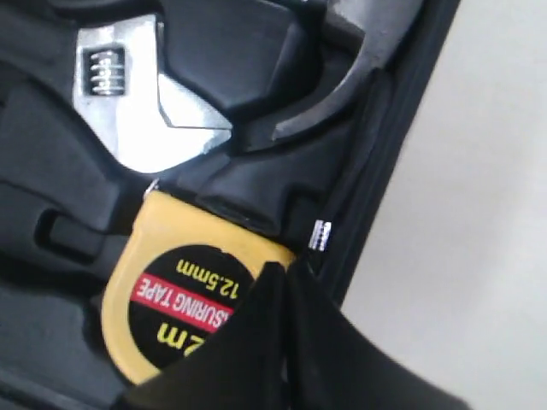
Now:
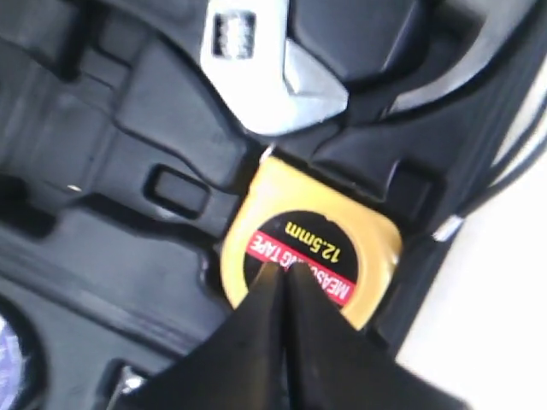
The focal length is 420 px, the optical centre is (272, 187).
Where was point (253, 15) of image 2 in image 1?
[123, 48]
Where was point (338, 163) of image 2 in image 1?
[228, 197]
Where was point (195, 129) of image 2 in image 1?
[70, 172]
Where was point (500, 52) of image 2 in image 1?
[382, 71]
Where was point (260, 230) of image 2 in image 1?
[147, 272]
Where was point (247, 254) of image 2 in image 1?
[132, 301]
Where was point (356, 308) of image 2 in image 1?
hidden
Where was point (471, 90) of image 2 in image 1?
[356, 111]
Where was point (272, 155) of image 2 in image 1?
[155, 191]
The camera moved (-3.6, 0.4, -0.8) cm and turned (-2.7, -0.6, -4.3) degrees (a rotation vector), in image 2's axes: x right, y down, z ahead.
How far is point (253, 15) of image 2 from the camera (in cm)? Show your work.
In image 1: (123, 48)
Lens distortion: small
With the camera's turn undone = (123, 48) rotated by (2.7, 0.6, 4.3) degrees = (137, 15)
Shift in x = 137 - 253 = -116 px
Pixels from centre = 137 - 272 = -135 px
Depth = (focal length * move right - pixels from centre * move ahead) / shift = (420 * (-3.6) - (-135) * (-0.8)) / (-116) = (-1512 - 108) / (-116) = -1620 / (-116) = 14.0 cm
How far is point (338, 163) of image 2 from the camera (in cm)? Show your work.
In image 1: (228, 197)
Lens distortion: small
With the camera's turn undone = (228, 197) rotated by (2.7, 0.6, 4.3) degrees = (233, 174)
Shift in x = 233 - 338 = -105 px
Pixels from centre = 233 - 272 = -39 px
Depth = (focal length * move right - pixels from centre * move ahead) / shift = (420 * (-3.6) - (-39) * (-0.8)) / (-105) = (-1512 - 31.2) / (-105) = -1543.2 / (-105) = 14.7 cm
